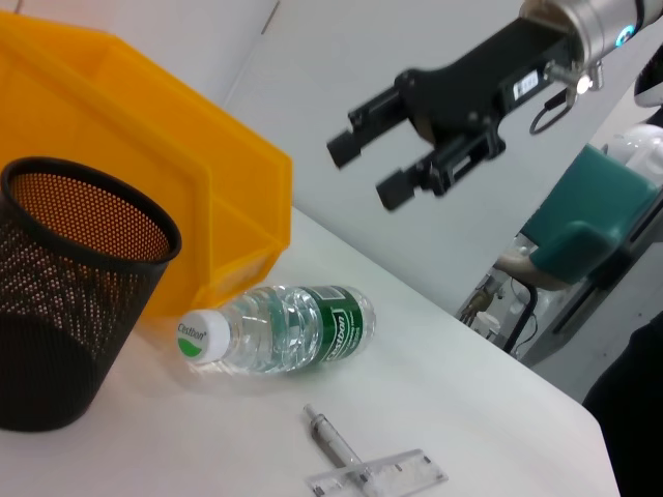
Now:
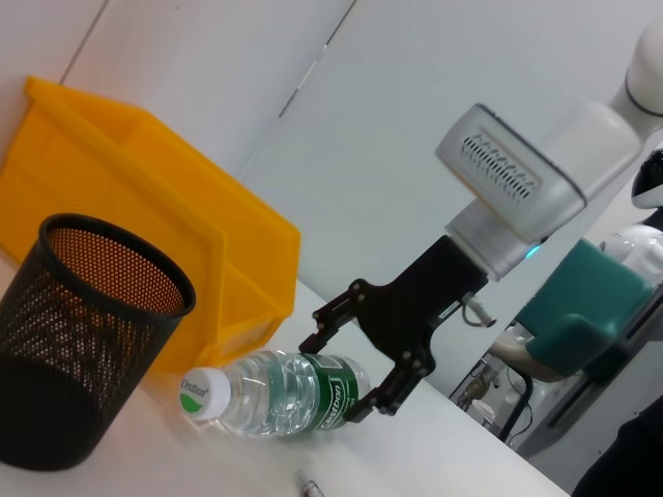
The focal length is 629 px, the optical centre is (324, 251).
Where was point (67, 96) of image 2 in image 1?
[25, 26]
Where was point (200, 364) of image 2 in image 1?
[196, 307]
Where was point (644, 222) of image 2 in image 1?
[647, 121]
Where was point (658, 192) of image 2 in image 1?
[661, 88]
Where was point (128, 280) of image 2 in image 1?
[108, 225]
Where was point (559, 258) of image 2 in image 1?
[565, 166]
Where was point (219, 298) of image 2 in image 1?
[208, 237]
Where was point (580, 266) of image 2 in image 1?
[585, 173]
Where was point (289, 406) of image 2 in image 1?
[293, 341]
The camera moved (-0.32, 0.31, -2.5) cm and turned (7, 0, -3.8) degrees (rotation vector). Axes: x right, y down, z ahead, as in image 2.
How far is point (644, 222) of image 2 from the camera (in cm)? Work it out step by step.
Same point in image 1: (647, 121)
Lens distortion: small
Corrected for the turn = (647, 121) rotated by (-7, 0, 3.8) degrees = (647, 221)
Shift in x = 647 - 644 = 3 px, too small to triangulate
Depth ~ 204.0 cm
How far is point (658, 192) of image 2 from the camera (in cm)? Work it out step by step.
Same point in image 1: (661, 88)
Lens distortion: small
Corrected for the turn = (661, 88) rotated by (-7, 0, 3.8) degrees = (661, 190)
Shift in x = 661 - 658 = 3 px, too small to triangulate
Depth ~ 193.8 cm
